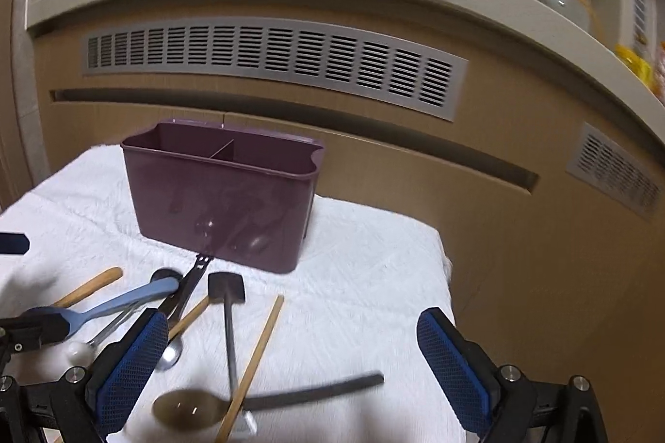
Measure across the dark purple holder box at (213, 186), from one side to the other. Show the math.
Real size ≈ 13.1 cm
Edge pixels: (198, 252), (227, 127)
Size in pixels = √((227 - 198)² + (252 - 127)²) = 128 px
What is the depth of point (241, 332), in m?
0.225
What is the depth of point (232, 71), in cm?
34.6
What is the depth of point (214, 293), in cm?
24.9
